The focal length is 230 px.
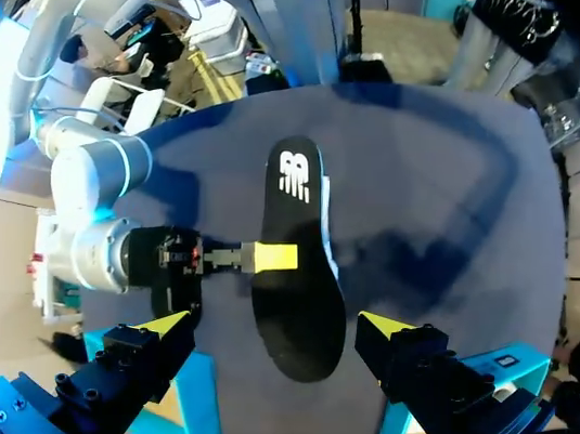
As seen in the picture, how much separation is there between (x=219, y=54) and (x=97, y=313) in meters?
1.739

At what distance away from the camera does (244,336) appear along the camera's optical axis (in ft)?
1.417

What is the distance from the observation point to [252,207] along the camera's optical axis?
1.572ft

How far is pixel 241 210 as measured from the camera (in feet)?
1.586

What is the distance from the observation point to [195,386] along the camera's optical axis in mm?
350

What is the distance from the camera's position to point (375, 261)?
40.7 cm

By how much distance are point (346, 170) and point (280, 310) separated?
32.9cm

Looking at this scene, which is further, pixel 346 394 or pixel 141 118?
pixel 141 118

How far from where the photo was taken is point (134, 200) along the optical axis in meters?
0.569

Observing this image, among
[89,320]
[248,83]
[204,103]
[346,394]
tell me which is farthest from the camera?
[204,103]

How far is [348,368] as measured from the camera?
37.6 cm

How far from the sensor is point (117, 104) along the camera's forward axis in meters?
1.427

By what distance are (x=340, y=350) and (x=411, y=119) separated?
1.583 feet

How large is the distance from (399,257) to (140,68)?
2162 millimetres

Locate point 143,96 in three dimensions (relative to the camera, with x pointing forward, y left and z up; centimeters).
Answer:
(117.0, 97.5, 84.3)

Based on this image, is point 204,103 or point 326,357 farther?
point 204,103

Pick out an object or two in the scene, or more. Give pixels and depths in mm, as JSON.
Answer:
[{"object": "insole", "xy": [299, 290], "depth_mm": 205}]

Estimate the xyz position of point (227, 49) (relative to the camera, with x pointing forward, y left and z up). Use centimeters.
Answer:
(127.3, 42.3, 121.4)
